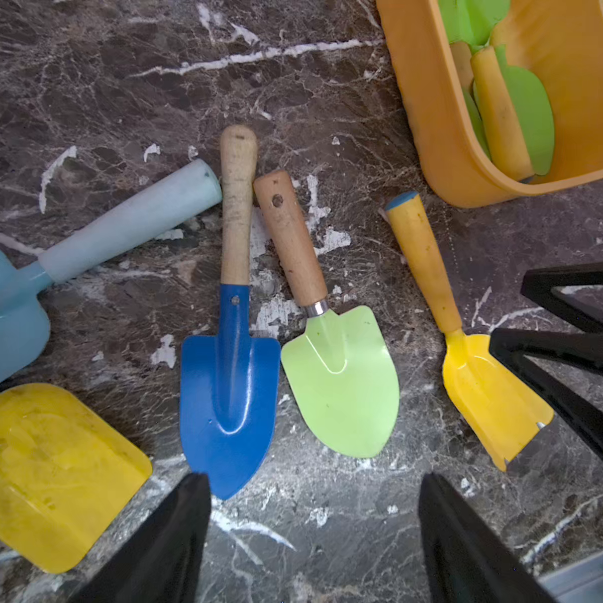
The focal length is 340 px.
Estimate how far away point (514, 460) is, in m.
0.28
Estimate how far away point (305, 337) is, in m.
0.23
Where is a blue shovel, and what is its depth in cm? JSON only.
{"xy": [229, 365], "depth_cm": 21.1}
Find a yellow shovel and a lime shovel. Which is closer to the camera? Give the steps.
Yellow shovel: pixel (503, 411), depth ~ 26.1 cm
Lime shovel: pixel (339, 369), depth ~ 23.6 cm
Compare the depths: 23.6 < 26.1
Closer to the camera: lime shovel
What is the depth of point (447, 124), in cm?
22.4
